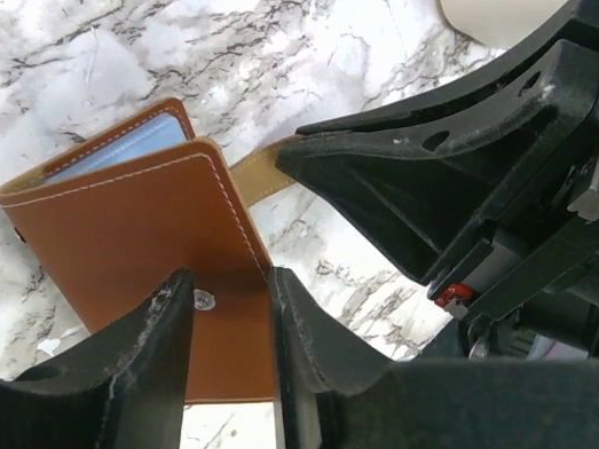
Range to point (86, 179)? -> 13.4 cm
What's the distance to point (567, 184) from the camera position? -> 13.6 cm
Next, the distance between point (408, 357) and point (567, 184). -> 25.7 cm
